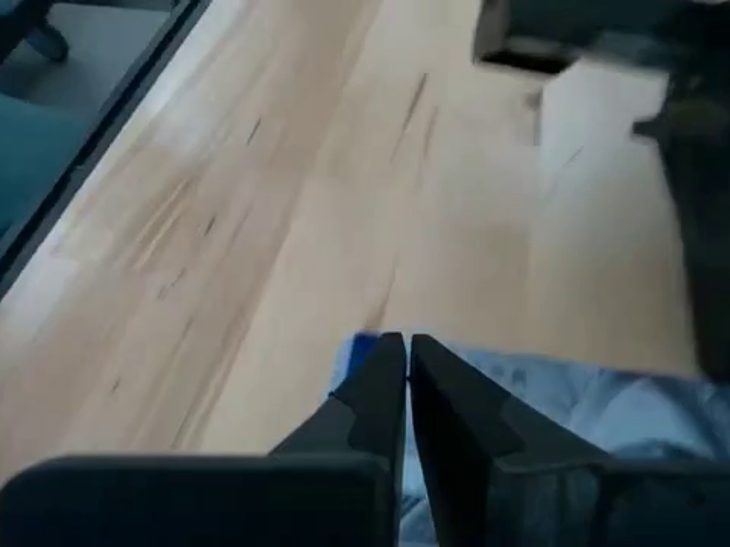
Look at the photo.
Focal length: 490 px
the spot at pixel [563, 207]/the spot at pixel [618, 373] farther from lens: The spot at pixel [563, 207].
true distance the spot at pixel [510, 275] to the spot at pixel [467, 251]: 1.7 cm.
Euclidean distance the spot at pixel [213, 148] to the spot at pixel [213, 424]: 12.3 cm.
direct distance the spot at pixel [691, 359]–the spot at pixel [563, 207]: 6.6 cm.
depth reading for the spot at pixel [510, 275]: 17.0 cm.
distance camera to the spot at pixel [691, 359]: 15.0 cm.
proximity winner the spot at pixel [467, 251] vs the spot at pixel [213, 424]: The spot at pixel [213, 424].
